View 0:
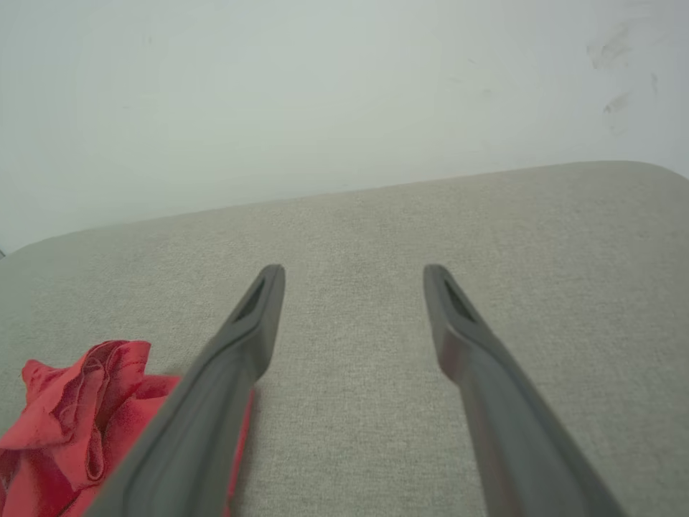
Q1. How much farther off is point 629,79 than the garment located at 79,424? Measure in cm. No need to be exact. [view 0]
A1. 33

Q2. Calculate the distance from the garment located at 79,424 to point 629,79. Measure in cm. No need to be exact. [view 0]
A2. 80

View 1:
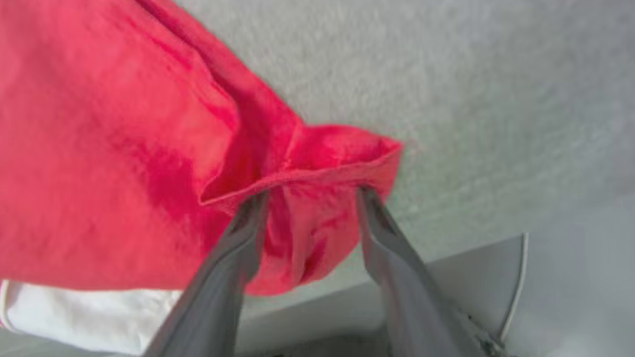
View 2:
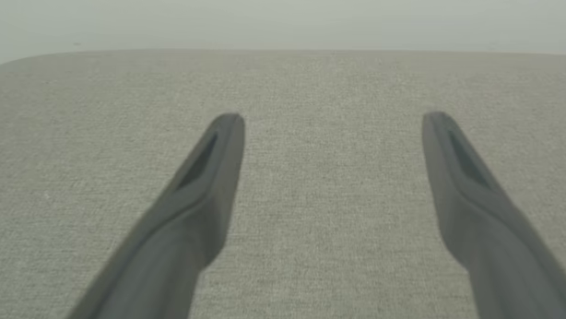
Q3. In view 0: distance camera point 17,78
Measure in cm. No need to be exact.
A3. 66

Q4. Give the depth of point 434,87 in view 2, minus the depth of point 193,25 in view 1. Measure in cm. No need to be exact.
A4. 30

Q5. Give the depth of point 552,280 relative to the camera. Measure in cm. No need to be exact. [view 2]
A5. 6

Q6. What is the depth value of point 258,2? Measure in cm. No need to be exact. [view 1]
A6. 12

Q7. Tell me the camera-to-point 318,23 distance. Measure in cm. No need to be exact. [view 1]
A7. 12

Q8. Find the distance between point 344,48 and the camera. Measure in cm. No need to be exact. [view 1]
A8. 12

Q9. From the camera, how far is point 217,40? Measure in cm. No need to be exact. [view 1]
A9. 12

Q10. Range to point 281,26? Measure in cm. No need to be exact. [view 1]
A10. 12

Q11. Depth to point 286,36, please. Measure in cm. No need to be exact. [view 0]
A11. 56

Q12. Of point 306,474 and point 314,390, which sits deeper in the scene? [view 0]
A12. point 314,390

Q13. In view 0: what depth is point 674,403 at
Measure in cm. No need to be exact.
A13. 21

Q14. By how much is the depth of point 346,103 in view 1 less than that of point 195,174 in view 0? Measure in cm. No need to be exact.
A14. 61

